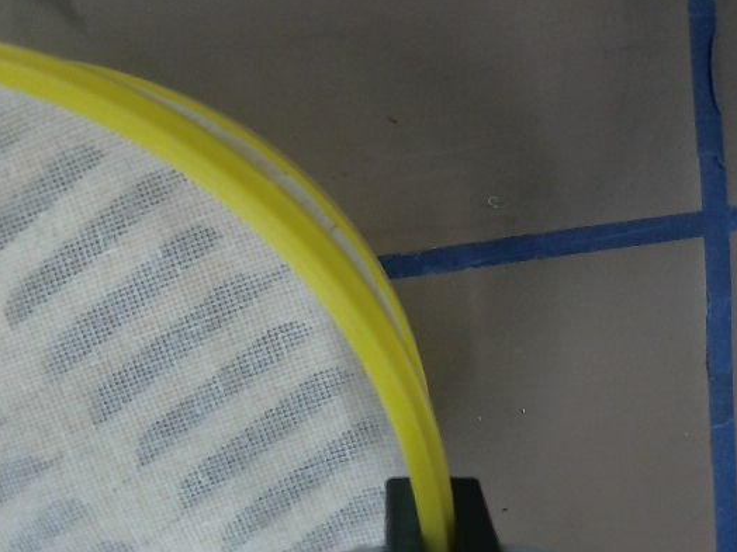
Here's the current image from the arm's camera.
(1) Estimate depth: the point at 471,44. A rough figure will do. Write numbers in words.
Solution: Twenty-four centimetres
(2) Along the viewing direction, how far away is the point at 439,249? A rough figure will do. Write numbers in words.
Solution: Twenty-five centimetres
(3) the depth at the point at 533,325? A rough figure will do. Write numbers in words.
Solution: Twenty-six centimetres
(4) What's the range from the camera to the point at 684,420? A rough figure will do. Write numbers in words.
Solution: Twenty-six centimetres
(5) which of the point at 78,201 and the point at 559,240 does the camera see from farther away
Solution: The point at 559,240
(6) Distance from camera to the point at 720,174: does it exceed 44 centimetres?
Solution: No
